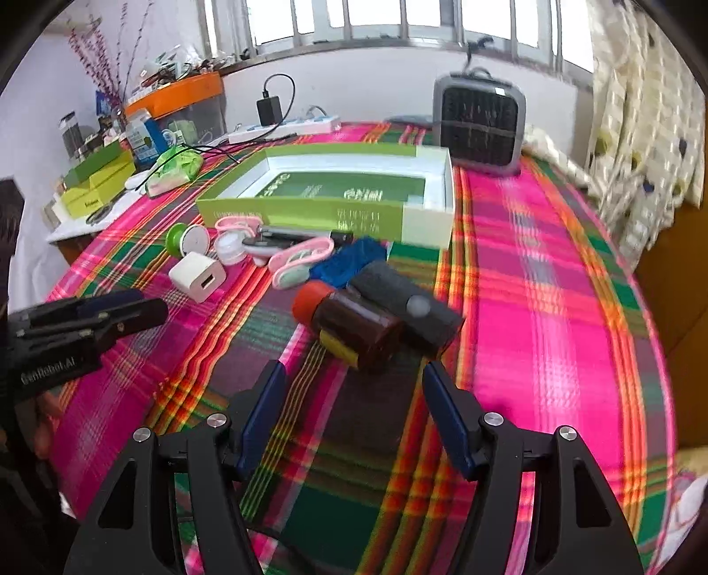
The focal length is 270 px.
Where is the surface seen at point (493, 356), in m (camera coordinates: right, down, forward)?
(0.079, 0.033, 0.136)

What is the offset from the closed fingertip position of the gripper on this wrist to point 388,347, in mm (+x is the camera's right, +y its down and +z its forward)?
(17, -12, 0)

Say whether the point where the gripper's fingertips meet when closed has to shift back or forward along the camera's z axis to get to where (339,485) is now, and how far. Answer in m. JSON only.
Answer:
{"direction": "back", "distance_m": 0.029}

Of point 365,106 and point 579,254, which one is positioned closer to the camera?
point 579,254

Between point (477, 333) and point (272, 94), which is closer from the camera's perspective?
point (477, 333)

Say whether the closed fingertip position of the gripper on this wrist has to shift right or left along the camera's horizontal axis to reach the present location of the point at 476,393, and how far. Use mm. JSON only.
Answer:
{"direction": "right", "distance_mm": 62}

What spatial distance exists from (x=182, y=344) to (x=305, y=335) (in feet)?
0.288

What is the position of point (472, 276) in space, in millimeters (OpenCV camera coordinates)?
(85, -15, 178)

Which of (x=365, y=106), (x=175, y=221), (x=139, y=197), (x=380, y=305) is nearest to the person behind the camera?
(x=380, y=305)

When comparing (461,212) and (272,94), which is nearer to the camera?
(461,212)

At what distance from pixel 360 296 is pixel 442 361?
0.188ft

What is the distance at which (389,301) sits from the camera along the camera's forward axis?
0.143 m

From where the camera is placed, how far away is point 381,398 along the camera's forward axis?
128 mm

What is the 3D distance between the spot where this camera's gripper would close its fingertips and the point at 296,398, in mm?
34

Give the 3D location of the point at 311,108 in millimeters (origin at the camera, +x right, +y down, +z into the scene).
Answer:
(-88, -405, 477)

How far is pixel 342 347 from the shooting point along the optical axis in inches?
4.86

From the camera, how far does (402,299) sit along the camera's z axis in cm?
14.2

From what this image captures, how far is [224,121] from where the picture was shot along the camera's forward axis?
644 mm

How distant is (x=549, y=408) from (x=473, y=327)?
6.8 cm

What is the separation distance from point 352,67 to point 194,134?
1.461 ft

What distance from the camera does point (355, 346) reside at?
118 millimetres

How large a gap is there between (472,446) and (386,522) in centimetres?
6.0

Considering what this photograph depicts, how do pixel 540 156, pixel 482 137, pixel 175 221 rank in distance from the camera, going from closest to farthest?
pixel 482 137 → pixel 175 221 → pixel 540 156

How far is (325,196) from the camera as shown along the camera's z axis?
265 millimetres

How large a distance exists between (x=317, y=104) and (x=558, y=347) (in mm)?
746

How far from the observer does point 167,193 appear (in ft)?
1.176

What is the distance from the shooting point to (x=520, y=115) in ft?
0.715
